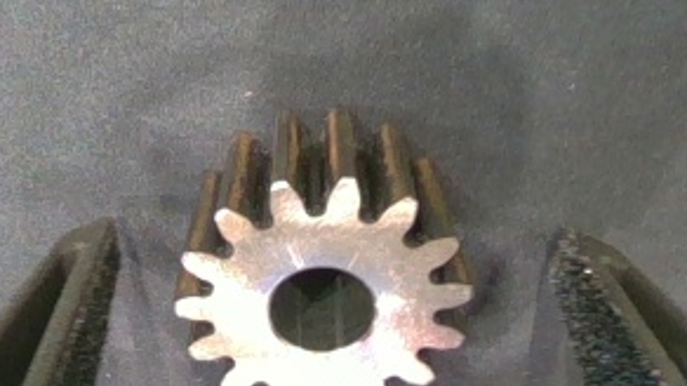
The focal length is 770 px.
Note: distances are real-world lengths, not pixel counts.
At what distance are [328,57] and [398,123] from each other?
15mm

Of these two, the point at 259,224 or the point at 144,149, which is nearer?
the point at 259,224

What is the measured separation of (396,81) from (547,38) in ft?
0.073

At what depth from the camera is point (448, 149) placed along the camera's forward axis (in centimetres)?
12.4

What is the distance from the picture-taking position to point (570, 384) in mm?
149

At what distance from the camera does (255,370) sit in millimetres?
110

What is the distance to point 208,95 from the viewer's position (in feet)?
0.386

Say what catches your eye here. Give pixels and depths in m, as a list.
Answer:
- smaller gear (325, 297): 0.114 m

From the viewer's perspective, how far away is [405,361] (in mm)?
112

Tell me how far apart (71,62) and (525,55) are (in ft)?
0.222

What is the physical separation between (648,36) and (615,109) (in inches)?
0.45

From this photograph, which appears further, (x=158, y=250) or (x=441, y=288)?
(x=158, y=250)

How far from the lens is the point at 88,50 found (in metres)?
0.113

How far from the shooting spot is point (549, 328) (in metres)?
0.142

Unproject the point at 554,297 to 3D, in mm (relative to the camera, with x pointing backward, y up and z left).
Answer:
(-139, -19, -37)

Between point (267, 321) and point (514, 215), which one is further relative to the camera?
point (514, 215)

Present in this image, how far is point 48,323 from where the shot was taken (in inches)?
3.59

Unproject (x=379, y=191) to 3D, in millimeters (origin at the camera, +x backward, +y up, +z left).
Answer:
(-108, 0, -5)
